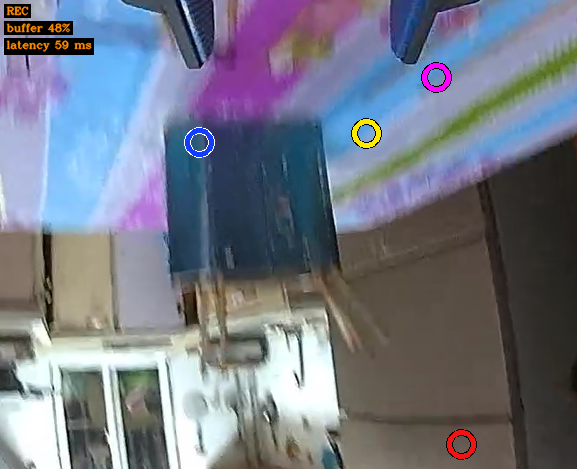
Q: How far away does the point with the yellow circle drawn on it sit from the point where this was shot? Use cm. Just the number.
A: 52.8
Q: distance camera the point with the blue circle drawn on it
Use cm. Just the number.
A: 44.8
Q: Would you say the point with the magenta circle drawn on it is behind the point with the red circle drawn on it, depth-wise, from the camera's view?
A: no
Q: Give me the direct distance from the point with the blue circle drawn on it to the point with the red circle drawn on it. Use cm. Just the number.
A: 83.3
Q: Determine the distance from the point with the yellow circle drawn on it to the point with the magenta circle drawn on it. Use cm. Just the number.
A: 11.9
